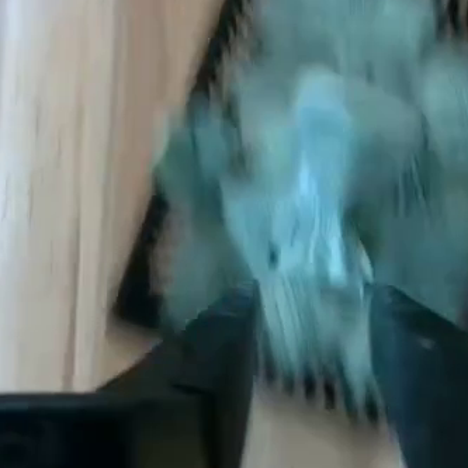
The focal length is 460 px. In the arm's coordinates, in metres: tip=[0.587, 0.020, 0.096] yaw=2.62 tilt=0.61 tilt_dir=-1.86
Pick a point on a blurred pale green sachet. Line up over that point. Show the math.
Blurred pale green sachet: at (311, 245)
Spot straight below the gripper: (328, 313)
Gap right in the picture ≈ -0.004 m
Gap up in the picture ≈ 0.019 m
Picture right, in the arm's axes = (cos(yaw), sin(yaw)) = (cos(2.62), sin(2.62)) = (-0.867, 0.498)
Picture up, in the arm's axes = (-sin(yaw), cos(yaw)) = (-0.498, -0.867)
Move = gap right × picture right + gap up × picture up = -0.004 × (-0.867, 0.498) + 0.019 × (-0.498, -0.867) = (-0.006, -0.018) m
Target = tip + move = (0.587, 0.020) + (-0.006, -0.018) = (0.581, 0.002) m
Distance to move = √((-0.006)² + (-0.018)²) = 0.019 m
Already lined up (within 0.02 m)? 0.019 < 0.02, so yes
